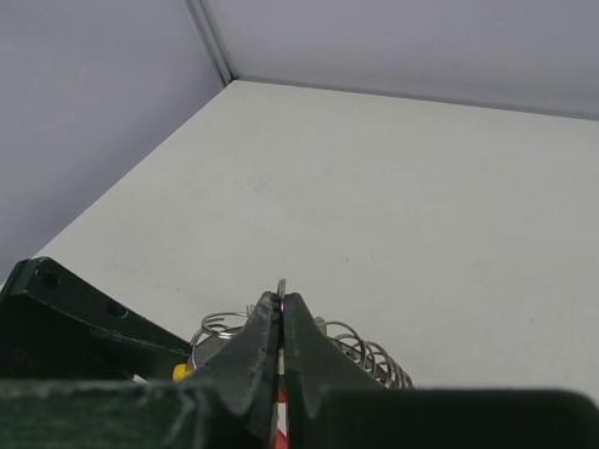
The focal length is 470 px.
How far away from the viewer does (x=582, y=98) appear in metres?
0.590

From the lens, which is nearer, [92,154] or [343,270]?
[343,270]

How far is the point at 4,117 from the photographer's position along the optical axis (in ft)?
2.275

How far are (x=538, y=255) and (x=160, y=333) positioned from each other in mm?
384

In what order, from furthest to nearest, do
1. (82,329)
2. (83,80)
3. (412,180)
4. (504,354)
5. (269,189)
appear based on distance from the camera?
(83,80), (269,189), (412,180), (504,354), (82,329)

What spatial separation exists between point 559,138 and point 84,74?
70.3 cm

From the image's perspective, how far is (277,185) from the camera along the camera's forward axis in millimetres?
659

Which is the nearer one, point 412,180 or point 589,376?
point 589,376

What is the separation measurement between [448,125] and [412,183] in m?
0.119

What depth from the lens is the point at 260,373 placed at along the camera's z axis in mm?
84

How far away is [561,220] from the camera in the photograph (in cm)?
48.3

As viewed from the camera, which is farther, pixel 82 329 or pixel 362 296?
pixel 362 296

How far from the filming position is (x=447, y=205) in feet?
1.777

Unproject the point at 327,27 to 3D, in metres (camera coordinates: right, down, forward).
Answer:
(0.043, -0.307, 0.751)

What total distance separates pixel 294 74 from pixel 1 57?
1.512 feet

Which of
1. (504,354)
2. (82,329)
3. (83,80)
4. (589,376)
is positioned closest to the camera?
(82,329)

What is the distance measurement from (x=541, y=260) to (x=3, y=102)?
0.739 metres

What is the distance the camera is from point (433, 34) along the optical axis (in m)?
0.651

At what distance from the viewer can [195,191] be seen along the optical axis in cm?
70.8

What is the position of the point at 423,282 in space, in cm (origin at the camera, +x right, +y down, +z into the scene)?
(12.5, 5.9, 47.9)

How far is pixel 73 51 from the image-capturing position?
2.456ft

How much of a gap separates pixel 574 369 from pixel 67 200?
763 millimetres

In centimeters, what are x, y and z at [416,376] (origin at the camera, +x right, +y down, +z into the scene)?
(10.2, 13.4, 41.0)
